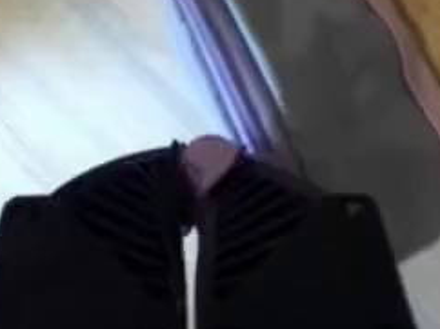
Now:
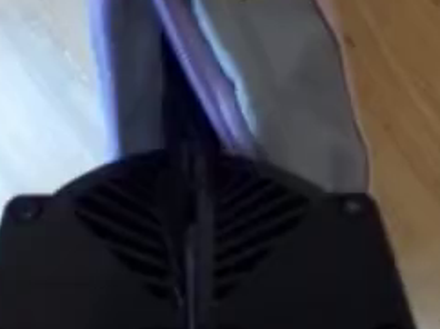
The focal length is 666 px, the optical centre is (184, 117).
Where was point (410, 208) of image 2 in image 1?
out of view
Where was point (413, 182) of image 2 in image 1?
out of view
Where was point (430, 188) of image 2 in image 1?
out of view
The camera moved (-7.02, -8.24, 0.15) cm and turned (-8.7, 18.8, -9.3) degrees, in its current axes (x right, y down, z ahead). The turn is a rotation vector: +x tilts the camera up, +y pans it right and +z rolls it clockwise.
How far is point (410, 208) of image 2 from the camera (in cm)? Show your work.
In image 1: out of view, so can't triangulate
Depth by eye ≈ 28.6 cm
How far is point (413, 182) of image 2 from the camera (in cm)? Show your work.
In image 1: out of view, so can't triangulate
Depth by eye ≈ 28.4 cm
